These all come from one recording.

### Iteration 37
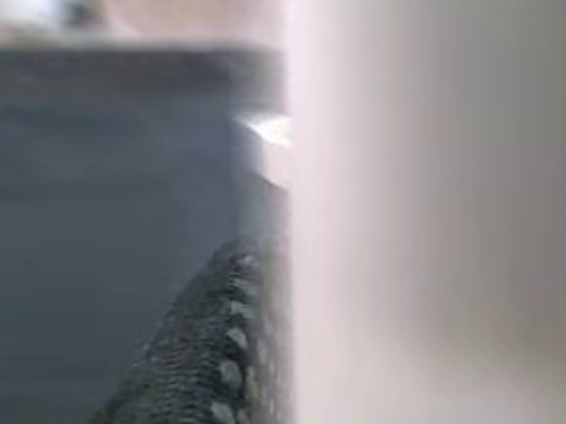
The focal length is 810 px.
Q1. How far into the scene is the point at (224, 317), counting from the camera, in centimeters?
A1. The depth is 7.5cm.

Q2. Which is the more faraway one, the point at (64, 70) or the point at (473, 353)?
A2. The point at (64, 70), by depth.

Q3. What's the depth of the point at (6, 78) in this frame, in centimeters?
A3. 78.6cm from the camera.

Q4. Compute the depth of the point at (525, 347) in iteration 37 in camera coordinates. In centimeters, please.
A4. About 5.7cm.


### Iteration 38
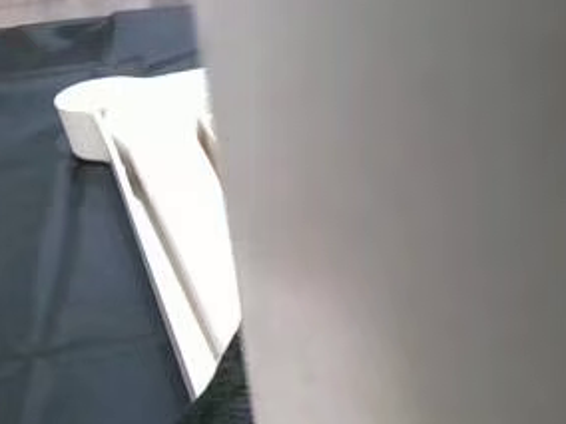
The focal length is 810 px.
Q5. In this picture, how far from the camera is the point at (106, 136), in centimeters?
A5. Depth: 48.1cm.

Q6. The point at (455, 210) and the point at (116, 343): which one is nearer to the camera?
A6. It looks like the point at (455, 210) is nearer.

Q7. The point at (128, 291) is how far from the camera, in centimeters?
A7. Close to 40.0cm.


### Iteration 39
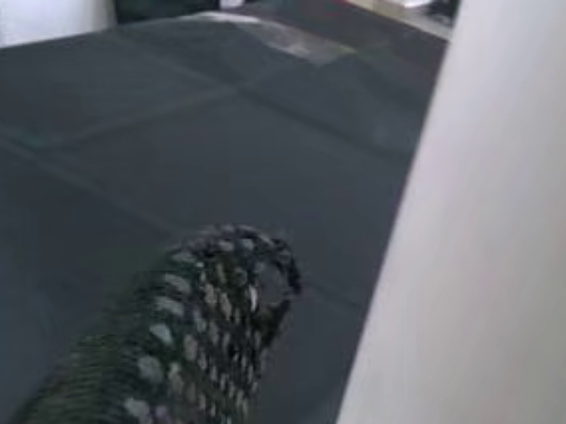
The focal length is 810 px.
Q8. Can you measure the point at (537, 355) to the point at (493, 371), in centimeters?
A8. Just about 0.3cm.


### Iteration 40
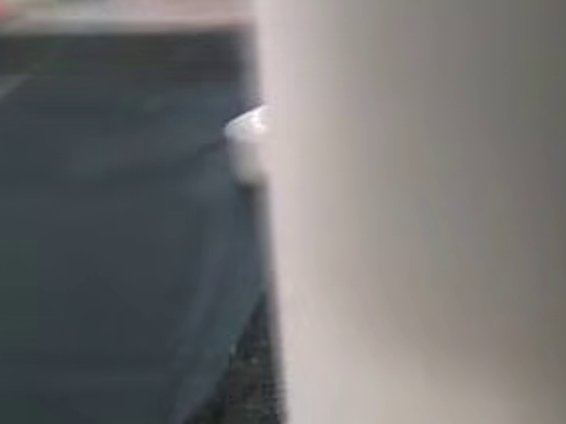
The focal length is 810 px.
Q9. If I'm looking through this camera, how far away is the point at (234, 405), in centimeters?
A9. About 7.3cm.

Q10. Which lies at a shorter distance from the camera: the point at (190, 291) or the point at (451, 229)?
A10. The nearer one is the point at (451, 229).

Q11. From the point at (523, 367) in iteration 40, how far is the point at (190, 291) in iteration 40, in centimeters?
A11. That's roughly 42.1cm.

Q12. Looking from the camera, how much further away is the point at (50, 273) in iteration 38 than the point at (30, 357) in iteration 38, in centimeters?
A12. by 5.9cm

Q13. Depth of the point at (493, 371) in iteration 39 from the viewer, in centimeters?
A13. Around 5.5cm.

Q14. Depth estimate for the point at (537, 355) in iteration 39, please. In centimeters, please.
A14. Around 5.3cm.

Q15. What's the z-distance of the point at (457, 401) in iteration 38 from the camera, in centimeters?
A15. Maybe 5.5cm.

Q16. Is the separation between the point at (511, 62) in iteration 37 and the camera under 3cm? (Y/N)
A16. N

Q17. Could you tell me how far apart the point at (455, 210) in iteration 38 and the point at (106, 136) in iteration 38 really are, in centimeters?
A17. About 44.7cm apart.

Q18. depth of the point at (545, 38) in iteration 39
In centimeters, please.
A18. 5.1cm from the camera.

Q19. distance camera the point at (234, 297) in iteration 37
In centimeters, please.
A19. The camera is 7.8cm from the point at (234, 297) in iteration 37.

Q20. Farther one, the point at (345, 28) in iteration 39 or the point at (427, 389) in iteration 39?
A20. The point at (345, 28) in iteration 39, by depth.

